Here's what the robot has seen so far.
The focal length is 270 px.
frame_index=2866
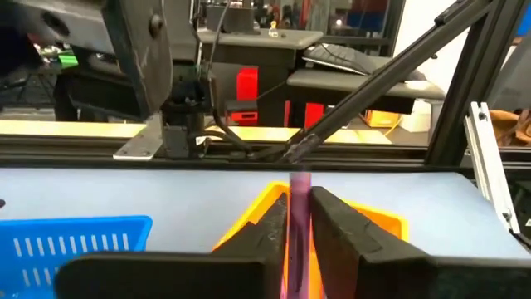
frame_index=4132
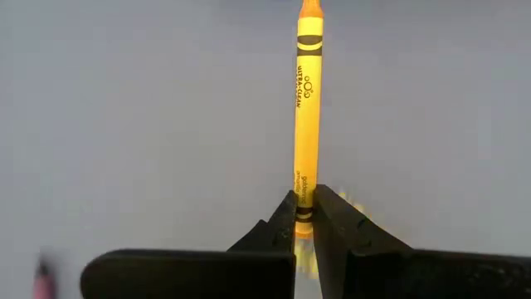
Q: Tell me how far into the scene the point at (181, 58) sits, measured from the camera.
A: approximately 173 mm
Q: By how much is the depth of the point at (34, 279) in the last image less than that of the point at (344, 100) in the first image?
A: 178 mm
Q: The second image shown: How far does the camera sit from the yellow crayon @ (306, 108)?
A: approximately 90 mm
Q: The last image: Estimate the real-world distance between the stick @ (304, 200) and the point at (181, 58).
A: approximately 131 mm
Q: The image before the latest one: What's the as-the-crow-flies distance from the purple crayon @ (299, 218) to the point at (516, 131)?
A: approximately 1228 mm
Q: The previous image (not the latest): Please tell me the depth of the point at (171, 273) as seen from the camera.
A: approximately 35 mm
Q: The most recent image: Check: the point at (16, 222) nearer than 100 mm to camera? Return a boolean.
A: false
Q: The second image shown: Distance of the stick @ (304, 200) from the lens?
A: approximately 93 mm
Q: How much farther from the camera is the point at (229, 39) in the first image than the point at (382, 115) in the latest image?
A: 481 mm
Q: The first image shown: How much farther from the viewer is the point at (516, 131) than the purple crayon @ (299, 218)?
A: approximately 852 mm
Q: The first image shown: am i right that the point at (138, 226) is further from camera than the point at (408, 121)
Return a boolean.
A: false
